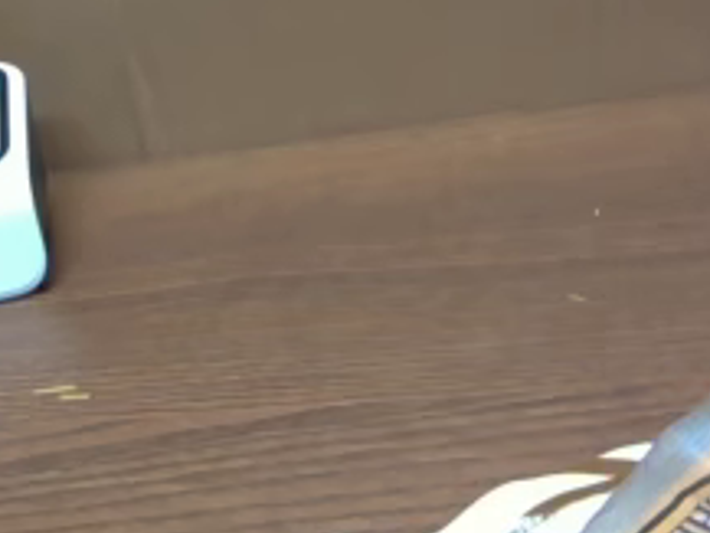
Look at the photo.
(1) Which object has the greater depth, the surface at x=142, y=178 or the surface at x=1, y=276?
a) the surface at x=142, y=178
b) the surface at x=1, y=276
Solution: a) the surface at x=142, y=178
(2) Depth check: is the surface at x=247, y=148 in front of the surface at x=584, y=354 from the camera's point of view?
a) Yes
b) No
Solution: b) No
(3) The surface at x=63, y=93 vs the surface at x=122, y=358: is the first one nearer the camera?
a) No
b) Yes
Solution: a) No
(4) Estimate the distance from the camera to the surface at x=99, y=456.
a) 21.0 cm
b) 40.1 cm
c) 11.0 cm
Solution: b) 40.1 cm
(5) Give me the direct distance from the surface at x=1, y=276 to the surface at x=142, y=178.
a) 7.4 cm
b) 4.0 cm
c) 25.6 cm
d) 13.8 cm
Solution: d) 13.8 cm
